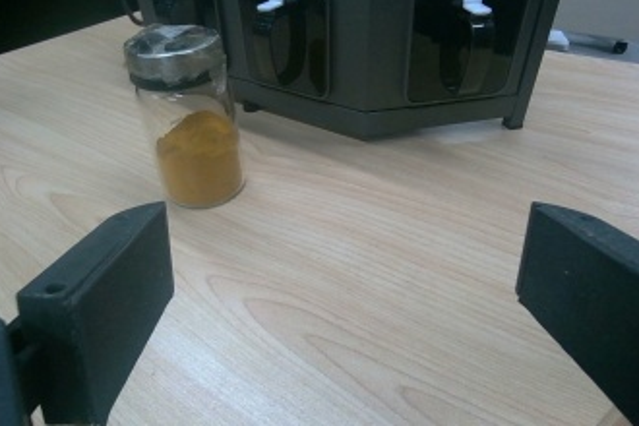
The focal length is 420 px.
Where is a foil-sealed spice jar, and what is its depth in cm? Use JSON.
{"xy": [175, 55], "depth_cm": 22.7}
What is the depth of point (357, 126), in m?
0.335
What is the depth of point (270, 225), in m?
0.274
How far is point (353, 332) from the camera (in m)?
0.210
